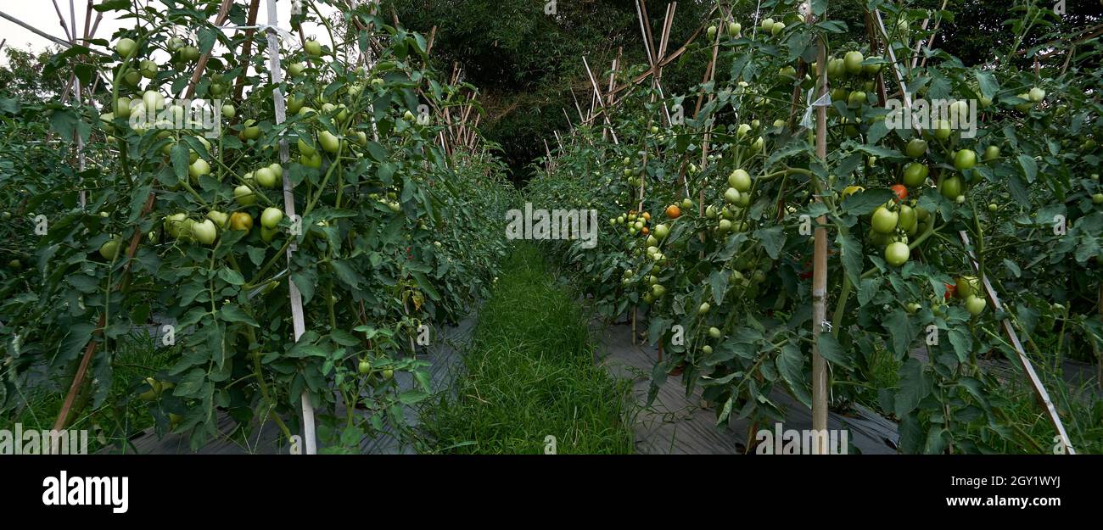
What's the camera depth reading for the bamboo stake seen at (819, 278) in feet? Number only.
5.5
